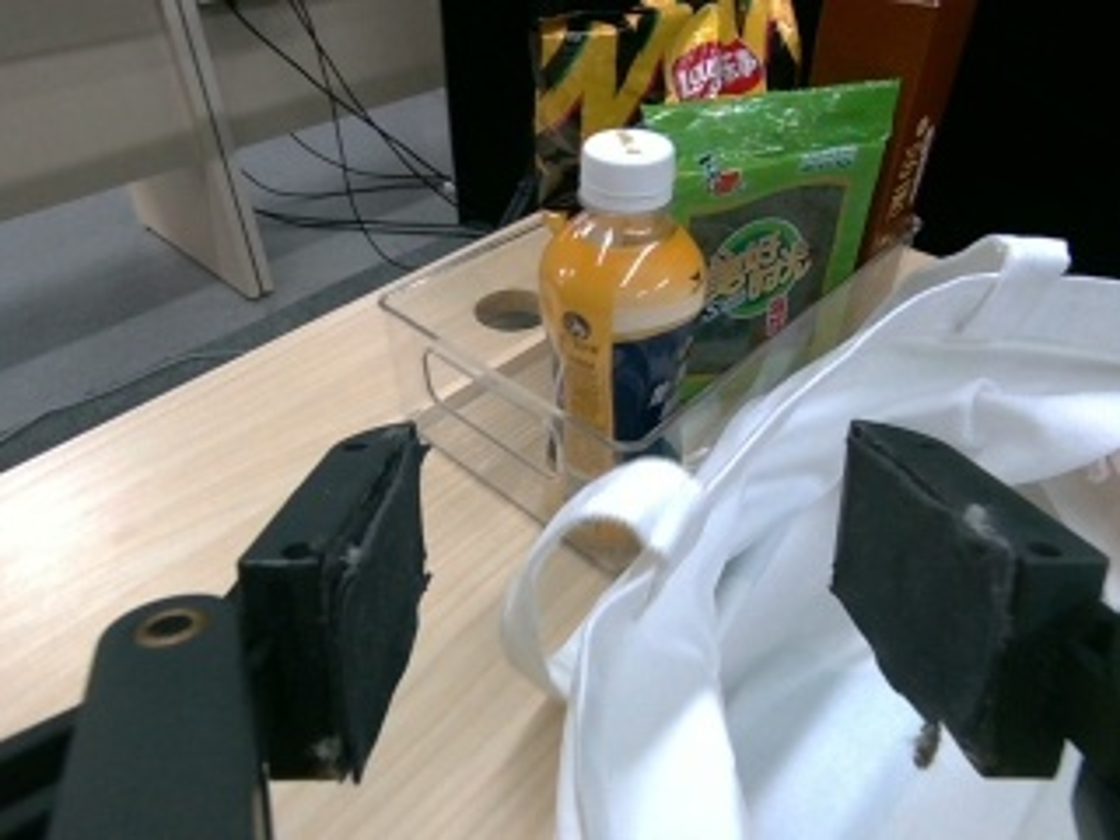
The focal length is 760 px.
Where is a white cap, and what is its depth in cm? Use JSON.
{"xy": [624, 152], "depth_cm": 24.1}
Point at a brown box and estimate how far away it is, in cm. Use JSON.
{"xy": [887, 40], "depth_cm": 32.6}
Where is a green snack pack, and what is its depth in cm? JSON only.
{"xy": [778, 152], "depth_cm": 32.7}
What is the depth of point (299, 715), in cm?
7.2
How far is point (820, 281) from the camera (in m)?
0.380
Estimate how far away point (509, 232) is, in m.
0.401
